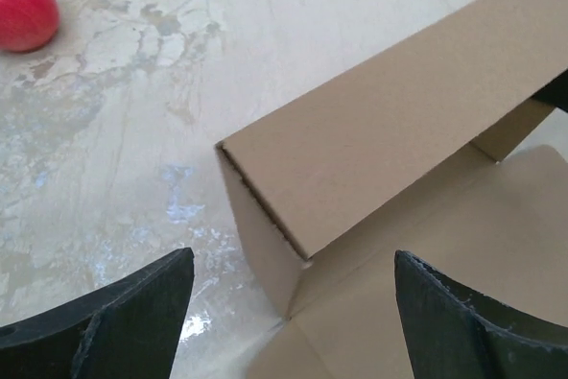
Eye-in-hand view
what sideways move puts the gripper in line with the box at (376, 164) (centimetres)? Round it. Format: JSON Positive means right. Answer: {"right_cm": 3}
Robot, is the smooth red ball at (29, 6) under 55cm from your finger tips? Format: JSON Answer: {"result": true}
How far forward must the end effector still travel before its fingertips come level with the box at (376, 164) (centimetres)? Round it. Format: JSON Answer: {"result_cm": 3}
